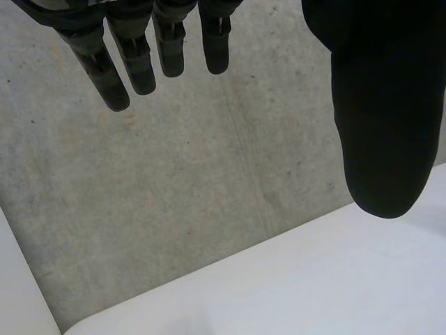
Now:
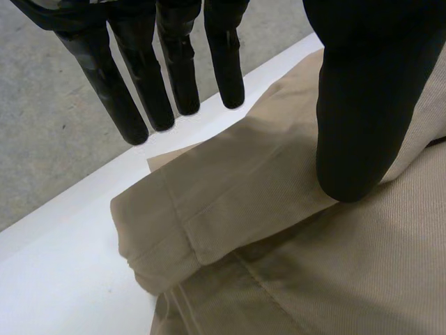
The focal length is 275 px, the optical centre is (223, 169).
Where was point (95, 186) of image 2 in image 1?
[200, 285]
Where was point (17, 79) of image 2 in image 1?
[171, 199]
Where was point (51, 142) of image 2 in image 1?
[178, 242]
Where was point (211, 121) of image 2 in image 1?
[297, 253]
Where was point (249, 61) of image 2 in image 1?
[336, 201]
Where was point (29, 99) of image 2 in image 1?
[174, 212]
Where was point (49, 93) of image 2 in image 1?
[186, 210]
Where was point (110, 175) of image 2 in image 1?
[211, 278]
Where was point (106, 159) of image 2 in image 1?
[210, 261]
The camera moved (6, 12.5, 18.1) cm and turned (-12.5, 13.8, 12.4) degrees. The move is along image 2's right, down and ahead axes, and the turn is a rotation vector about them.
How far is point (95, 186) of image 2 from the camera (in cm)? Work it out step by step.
In image 1: (200, 285)
Lens distortion: small
Without the rotation = (200, 285) rotated by (12.5, -13.8, -12.4) degrees = (154, 232)
Disparity in x = 154 - 95 = 59 px
Pixels from centre = 154 - 223 = -69 px
Depth = (focal length * move right - pixels from centre * move ahead) / disparity = (275 * 6 - (-69) * 18.1) / 59 = (1650 - (-1248.9)) / 59 = 2898.9 / 59 = 49.1 cm
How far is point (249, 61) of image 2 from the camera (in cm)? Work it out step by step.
In image 1: (336, 201)
Lens distortion: small
Without the rotation = (336, 201) rotated by (12.5, -13.8, -12.4) degrees = (263, 124)
Disparity in y = 124 - 61 = 63 px
Pixels from centre = 124 - 169 = -45 px
Depth = (focal length * move down - pixels from centre * move ahead) / disparity = (275 * 12.5 - (-45) * 18.1) / 63 = (3437.5 - (-814.5)) / 63 = 4252 / 63 = 67.5 cm
